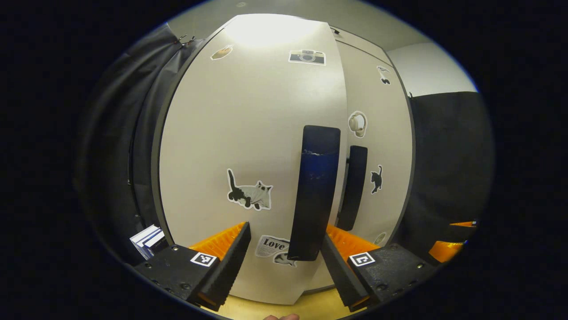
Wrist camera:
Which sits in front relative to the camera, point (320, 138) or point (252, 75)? point (320, 138)
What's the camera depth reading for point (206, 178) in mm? roughly 142 millimeters
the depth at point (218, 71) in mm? roughly 146 millimeters
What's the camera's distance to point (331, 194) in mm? roughly 108 millimeters
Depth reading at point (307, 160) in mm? roughly 110 millimeters
